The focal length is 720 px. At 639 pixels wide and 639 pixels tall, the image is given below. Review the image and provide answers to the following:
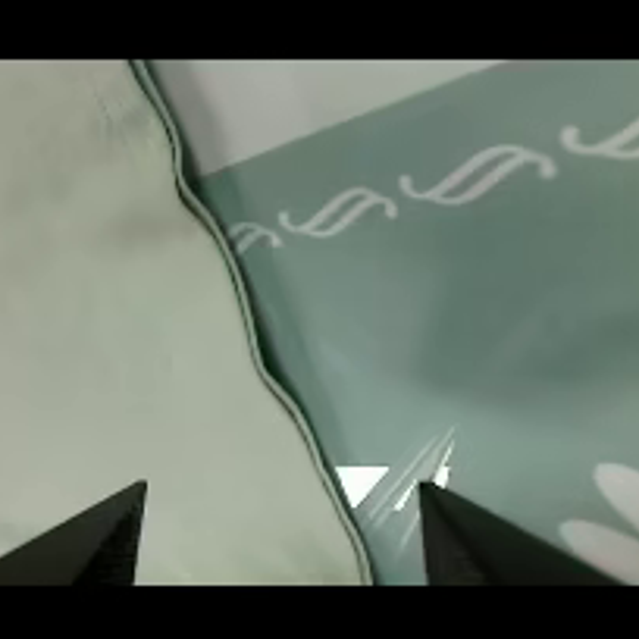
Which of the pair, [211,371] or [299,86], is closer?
[299,86]

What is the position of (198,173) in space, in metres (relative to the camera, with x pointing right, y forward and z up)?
(-0.033, 0.200, 0.040)

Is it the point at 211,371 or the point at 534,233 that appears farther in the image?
the point at 211,371

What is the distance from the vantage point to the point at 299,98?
0.563ft

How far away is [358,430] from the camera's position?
0.694 ft

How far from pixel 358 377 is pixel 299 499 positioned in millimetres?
62

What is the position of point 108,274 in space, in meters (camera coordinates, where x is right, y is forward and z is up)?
(-0.071, 0.240, 0.015)

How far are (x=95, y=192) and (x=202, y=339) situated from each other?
57 mm

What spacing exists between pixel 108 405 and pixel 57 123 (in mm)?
111

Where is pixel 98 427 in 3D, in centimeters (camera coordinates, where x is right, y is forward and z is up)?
(-9.1, 29.1, -4.5)

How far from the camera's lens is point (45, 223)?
0.809 feet

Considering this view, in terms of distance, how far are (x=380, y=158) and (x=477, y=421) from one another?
71 millimetres

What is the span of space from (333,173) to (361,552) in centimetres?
12.7

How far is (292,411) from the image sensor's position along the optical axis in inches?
8.73

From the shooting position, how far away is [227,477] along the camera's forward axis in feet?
0.84

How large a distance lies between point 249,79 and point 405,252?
5.6 cm

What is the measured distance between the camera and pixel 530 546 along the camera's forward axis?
15.0 centimetres

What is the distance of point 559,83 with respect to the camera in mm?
141

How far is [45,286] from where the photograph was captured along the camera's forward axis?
0.26 metres

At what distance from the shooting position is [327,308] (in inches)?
7.74

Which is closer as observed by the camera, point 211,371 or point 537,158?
point 537,158
